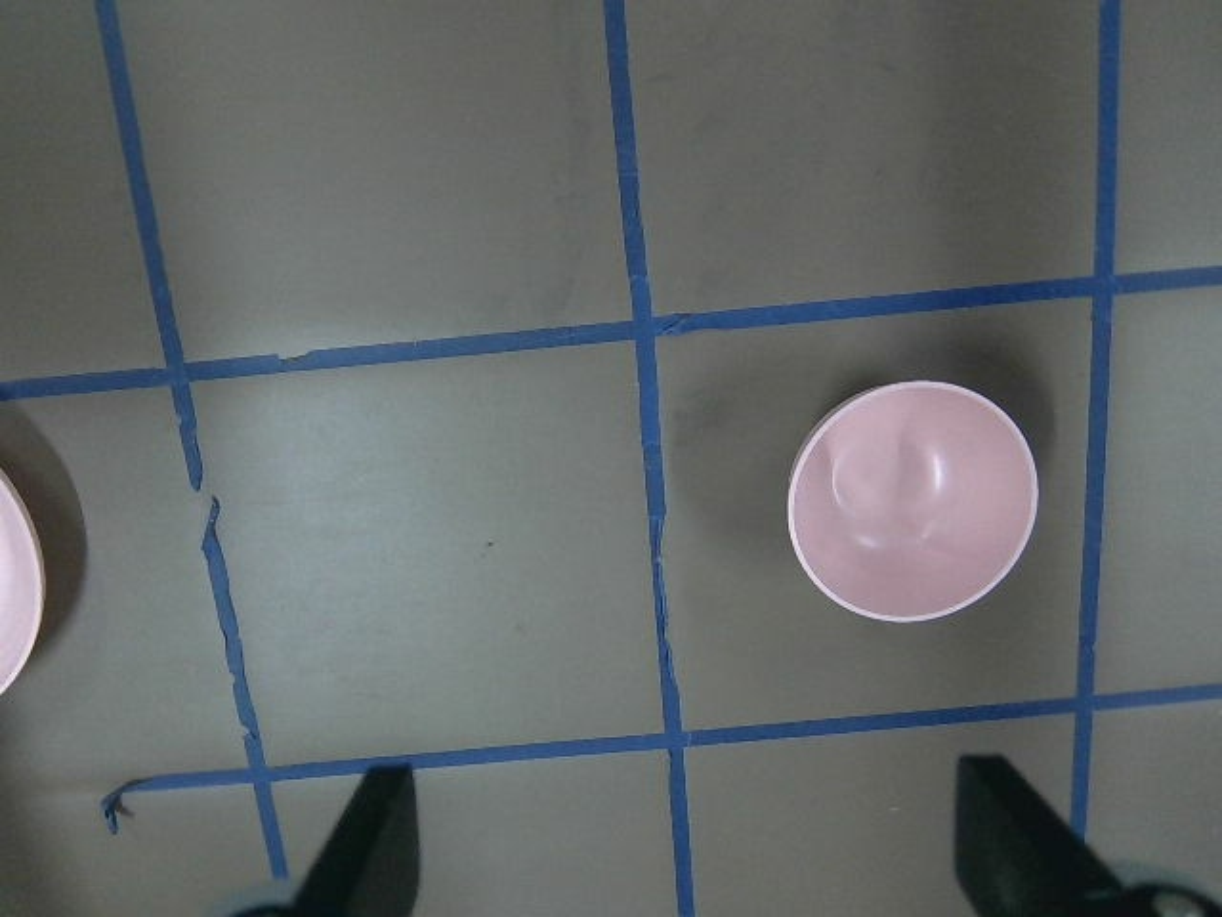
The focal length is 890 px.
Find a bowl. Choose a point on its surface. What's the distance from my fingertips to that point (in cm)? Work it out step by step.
Where the fingertips would meet: at (680, 778), depth ≈ 16.0 cm
Bowl: at (913, 486), depth ≈ 47.2 cm
Forward = object depth - fingertip depth = 47.2 - 16.0 = 31.2 cm
Right of the fingertips ≈ 14.7 cm
Down from the fingertips ≈ -4.3 cm
Total distance = sqrt(forward^2 + right^2 + down^2) = sqrt(31.2^2 + 14.7^2 + (-4.3)^2) = 34.8 cm
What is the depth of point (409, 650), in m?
0.50
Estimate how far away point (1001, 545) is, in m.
0.45
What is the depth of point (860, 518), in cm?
47.6
